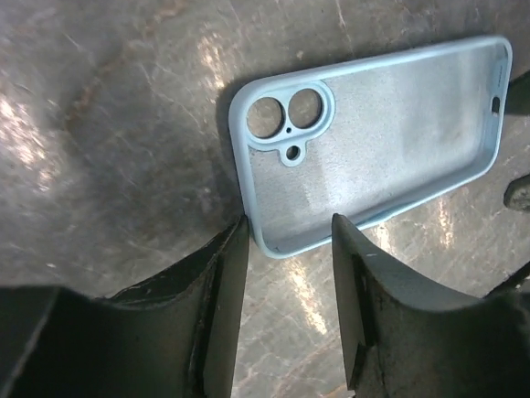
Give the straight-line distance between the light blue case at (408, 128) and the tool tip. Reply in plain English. The gap between the jaw tips and the light blue case is about 7.8 centimetres.
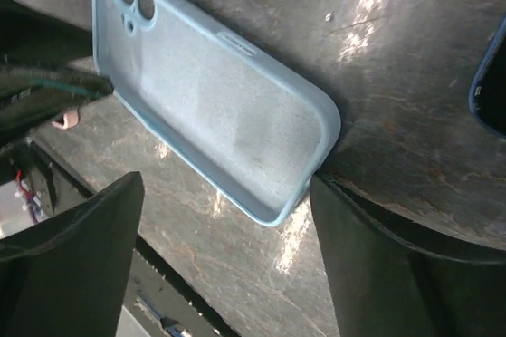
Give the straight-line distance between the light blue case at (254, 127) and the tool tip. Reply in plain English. The gap between the jaw tips and the light blue case is about 2.9 centimetres.
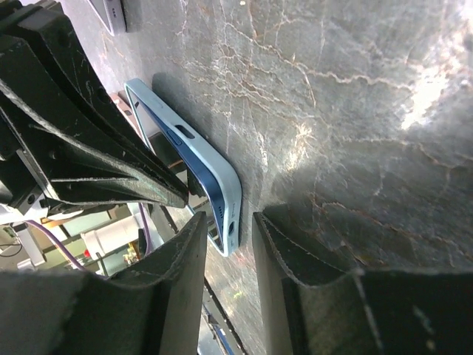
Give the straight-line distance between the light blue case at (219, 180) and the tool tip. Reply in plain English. The gap between the jaw tips and the light blue case is about 2.0 centimetres.
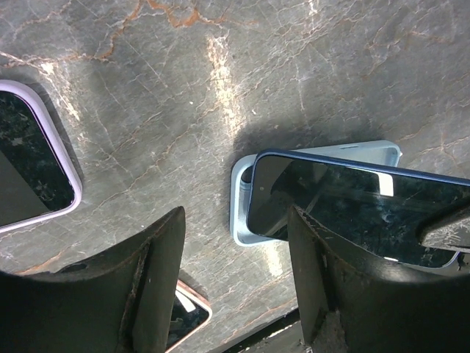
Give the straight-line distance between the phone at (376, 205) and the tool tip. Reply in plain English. The gap between the jaw tips and the phone at (376, 205) is about 9.5 centimetres.
